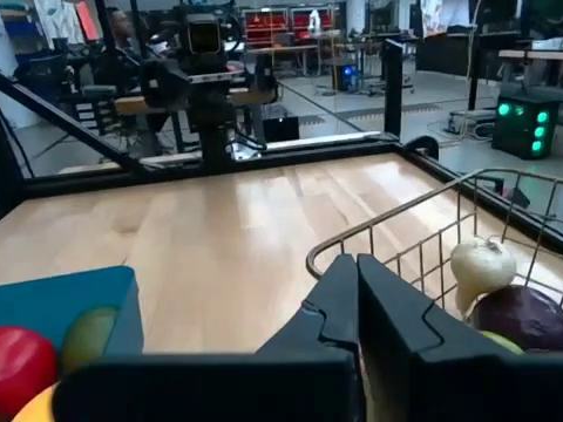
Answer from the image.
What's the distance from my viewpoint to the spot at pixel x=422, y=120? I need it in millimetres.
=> Around 4349 mm.
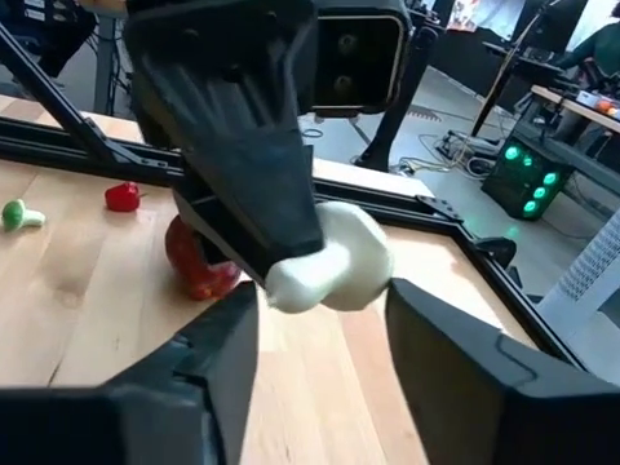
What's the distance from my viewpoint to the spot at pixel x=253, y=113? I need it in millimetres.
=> Around 118 mm.
